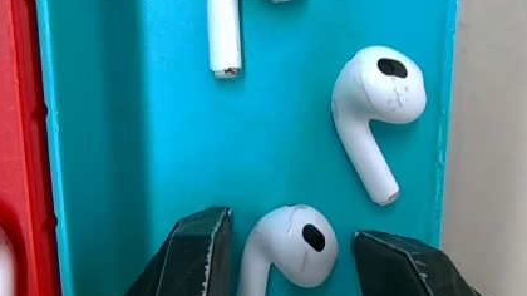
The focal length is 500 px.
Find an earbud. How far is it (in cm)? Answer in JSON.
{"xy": [282, 251], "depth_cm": 9.3}
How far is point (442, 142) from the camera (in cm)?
10.2
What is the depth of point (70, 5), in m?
0.084
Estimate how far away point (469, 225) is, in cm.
11.6
